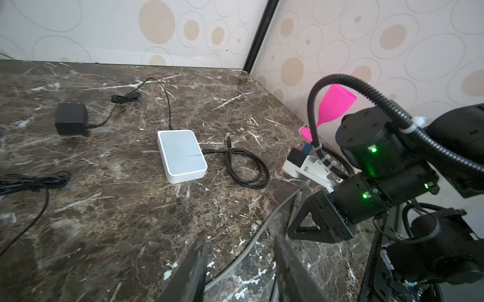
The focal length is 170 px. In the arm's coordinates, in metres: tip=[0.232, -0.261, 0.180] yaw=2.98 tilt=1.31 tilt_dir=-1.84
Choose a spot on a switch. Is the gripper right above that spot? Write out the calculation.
Switch: at (182, 155)
Spot straight below the gripper: (184, 301)
Error right in the picture ≈ -0.049 m
Error up in the picture ≈ 0.191 m
Picture right, in the arm's axes = (cos(yaw), sin(yaw)) = (cos(2.98), sin(2.98)) = (-0.987, 0.161)
Picture up, in the arm's axes = (-sin(yaw), cos(yaw)) = (-0.161, -0.987)
Move = error right * picture right + error up * picture up = -0.049 * (-0.987, 0.161) + 0.191 * (-0.161, -0.987) = (0.018, -0.196) m
Goal = tip + move = (0.232, -0.261) + (0.018, -0.196) = (0.250, -0.457) m
Length of the move = sqrt(0.018^2 + (-0.196)^2) = 0.197 m
Lined up (within 0.02 m)? 0.197 >= 0.02, so no
